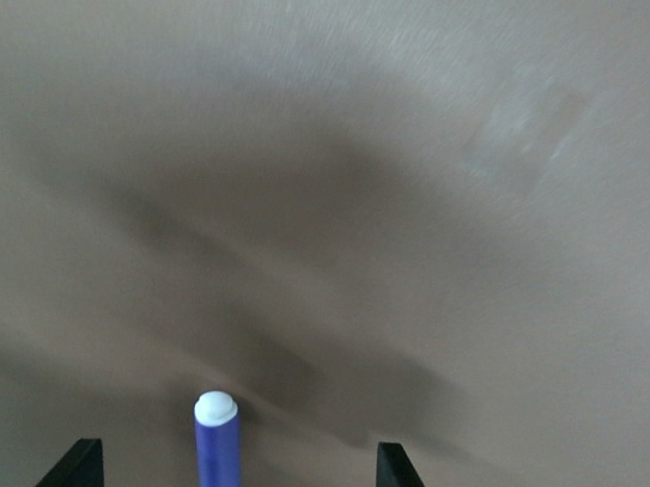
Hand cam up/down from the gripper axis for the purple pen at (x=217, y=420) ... Up.
